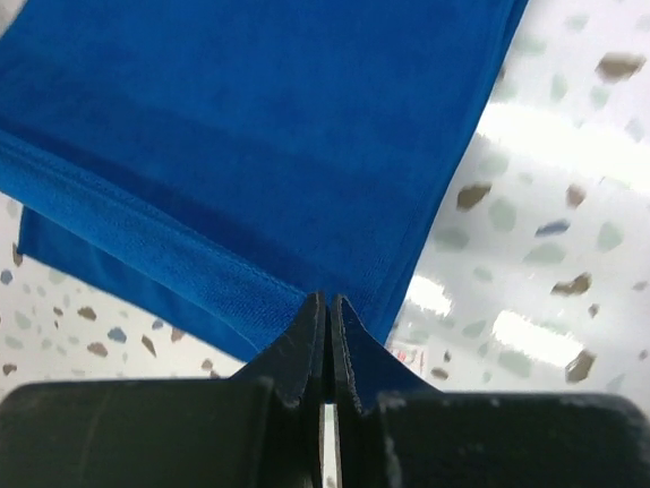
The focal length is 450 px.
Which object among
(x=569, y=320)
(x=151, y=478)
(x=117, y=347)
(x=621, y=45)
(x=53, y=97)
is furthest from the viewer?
(x=117, y=347)

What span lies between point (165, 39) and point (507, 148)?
0.22 metres

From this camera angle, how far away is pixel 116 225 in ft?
0.65

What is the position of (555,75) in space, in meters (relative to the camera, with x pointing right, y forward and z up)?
(0.119, 0.226, 0.087)

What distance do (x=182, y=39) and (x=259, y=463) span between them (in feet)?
0.98

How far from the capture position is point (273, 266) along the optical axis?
0.27 metres

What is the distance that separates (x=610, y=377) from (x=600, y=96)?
0.497ft

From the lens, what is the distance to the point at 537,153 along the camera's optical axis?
235 millimetres

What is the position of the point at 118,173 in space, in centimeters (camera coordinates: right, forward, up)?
(-13.5, 29.3, 4.6)

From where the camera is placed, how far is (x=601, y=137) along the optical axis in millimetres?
224

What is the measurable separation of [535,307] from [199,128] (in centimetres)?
22.8

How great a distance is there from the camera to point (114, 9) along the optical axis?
0.29 meters

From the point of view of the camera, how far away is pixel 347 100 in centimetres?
25.4

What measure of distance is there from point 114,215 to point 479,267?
7.57 inches

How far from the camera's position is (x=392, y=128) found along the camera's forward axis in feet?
0.82

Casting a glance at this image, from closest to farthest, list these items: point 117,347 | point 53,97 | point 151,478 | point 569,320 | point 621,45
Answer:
point 151,478, point 621,45, point 569,320, point 53,97, point 117,347

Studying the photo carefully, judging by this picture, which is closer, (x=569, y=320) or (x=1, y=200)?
(x=569, y=320)

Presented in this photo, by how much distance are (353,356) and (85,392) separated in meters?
0.06

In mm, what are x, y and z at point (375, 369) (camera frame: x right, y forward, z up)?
(9, 83, -24)

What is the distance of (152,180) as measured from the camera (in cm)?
28.9

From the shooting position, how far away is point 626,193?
0.735 ft

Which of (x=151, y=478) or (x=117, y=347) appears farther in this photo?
(x=117, y=347)

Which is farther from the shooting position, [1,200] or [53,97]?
[1,200]
